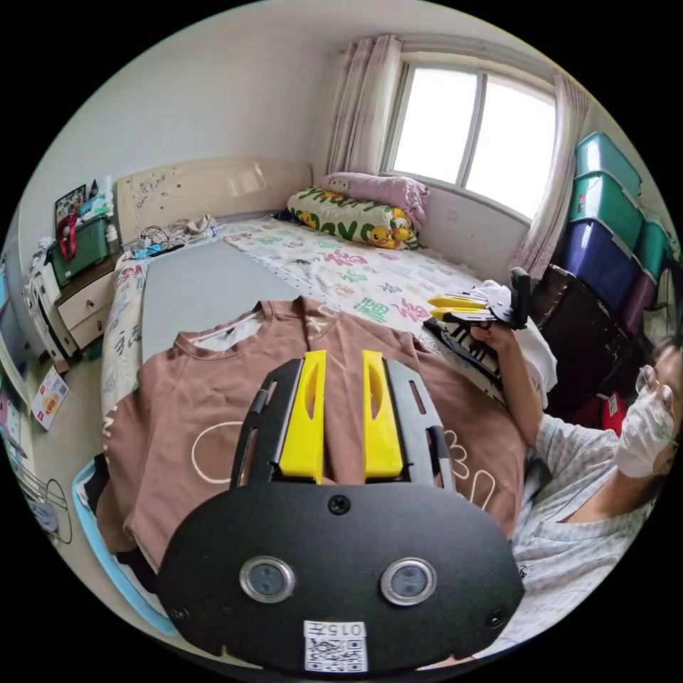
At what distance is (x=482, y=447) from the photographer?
31.5 cm

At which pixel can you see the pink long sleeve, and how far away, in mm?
[200, 405], 307 mm

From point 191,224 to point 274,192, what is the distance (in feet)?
3.545

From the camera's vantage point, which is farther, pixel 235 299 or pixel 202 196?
pixel 202 196

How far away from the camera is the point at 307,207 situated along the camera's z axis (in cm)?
146.1

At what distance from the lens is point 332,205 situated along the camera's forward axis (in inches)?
54.39

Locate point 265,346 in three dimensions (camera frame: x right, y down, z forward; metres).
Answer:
(-0.176, -0.005, 0.438)

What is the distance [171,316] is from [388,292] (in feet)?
2.535

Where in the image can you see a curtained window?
(471, 136)

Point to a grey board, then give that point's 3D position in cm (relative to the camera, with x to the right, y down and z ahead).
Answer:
(200, 292), at (-50.3, -19.6, 58.6)

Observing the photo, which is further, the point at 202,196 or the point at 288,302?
the point at 202,196

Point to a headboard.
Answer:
(205,188)

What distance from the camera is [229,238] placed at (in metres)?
1.127

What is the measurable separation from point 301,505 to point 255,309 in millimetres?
553

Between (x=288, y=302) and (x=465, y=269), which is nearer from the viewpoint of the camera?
(x=288, y=302)

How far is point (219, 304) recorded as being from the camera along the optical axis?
545 millimetres

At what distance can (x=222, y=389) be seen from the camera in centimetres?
34.0

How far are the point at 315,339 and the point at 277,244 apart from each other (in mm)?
928

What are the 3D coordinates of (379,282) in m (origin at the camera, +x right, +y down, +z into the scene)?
(0.158, -0.279, 0.820)

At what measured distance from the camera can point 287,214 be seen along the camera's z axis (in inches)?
64.85

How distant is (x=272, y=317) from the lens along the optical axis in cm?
50.8
